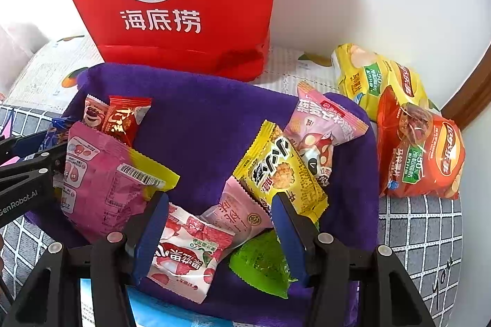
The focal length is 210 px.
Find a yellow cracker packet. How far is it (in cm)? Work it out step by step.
Position in the image: (271, 167)
Edges: (259, 201), (302, 160)
Size in the image = sqrt((302 - 259)^2 + (201 - 160)^2) = 59 px
Actual size ≈ 4.5 cm
Distance from the camera = focal length * actual size / size in the image = 210 * 4.5 / 59 = 16.0 cm
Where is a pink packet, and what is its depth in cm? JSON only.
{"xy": [110, 181], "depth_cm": 14.3}
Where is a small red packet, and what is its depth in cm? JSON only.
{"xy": [126, 113], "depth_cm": 21.0}
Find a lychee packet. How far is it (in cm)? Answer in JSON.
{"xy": [190, 252], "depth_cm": 14.6}
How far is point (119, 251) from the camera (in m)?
0.07
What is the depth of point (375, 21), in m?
0.22
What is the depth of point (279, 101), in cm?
20.7
